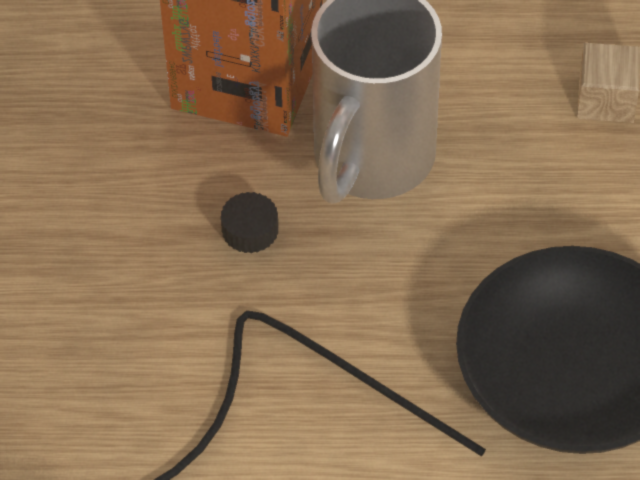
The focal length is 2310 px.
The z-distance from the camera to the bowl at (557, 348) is 1.21 m.
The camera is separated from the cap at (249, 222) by 1.25 m.
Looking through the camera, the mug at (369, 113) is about 1.21 m away.
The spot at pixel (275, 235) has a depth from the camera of 1.26 m.
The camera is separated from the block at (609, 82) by 1.28 m.
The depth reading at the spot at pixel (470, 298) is 1.20 m.
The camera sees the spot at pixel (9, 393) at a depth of 1.21 m.
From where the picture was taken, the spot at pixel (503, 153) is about 1.29 m away.
